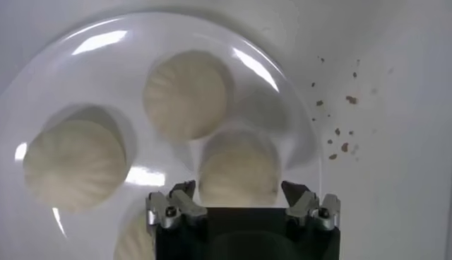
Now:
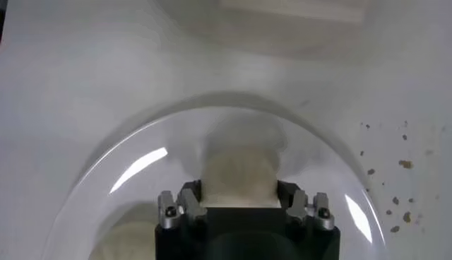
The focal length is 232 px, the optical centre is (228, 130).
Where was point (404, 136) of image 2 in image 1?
[354, 74]
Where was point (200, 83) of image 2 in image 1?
out of view
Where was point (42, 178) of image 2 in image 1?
out of view
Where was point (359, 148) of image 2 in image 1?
[311, 79]
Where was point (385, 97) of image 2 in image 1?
[343, 34]
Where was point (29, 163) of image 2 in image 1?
out of view
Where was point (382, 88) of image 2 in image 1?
[342, 25]
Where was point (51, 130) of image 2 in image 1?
out of view
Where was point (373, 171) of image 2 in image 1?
[321, 102]
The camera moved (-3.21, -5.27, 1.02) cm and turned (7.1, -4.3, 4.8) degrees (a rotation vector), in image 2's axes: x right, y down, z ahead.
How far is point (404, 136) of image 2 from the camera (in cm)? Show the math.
In image 1: (354, 74)
Lens distortion: small
Corrected for the turn = (354, 74) rotated by (-7.1, 4.3, -4.8) degrees = (370, 91)
Parallax in y = 91 - 136 = -45 px
Pixels from centre = 91 - 130 = -39 px
Depth = (focal length · move down - pixels from centre · move ahead) / parallax = (232 · (-5.27) - (-39) · 1.02) / (-45) = (-1222.64 - (-39.78)) / (-45) = -1182.86 / (-45) = 26.3 cm
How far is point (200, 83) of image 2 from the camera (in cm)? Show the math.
In image 1: out of view, so can't triangulate
Depth by eye ≈ 25.2 cm
